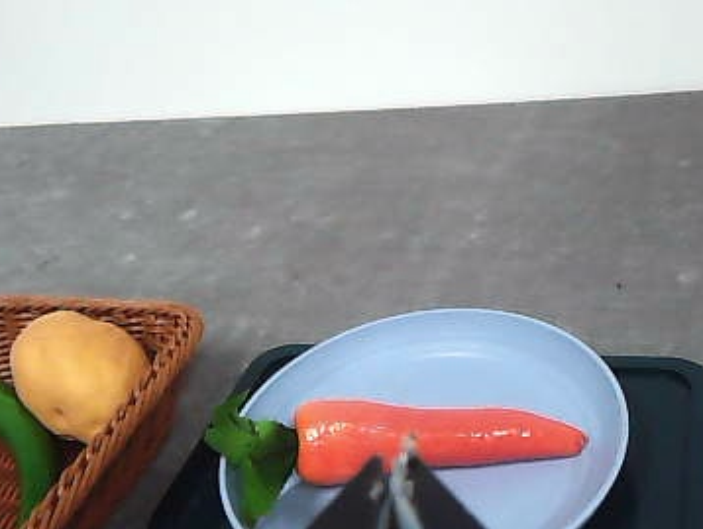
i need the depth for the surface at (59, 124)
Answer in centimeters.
96.3cm
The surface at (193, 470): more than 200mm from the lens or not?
Yes
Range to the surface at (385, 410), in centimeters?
41.4cm
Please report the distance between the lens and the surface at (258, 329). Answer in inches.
22.2in
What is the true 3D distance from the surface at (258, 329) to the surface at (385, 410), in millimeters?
170mm
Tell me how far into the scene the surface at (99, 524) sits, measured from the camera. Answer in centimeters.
43.8cm
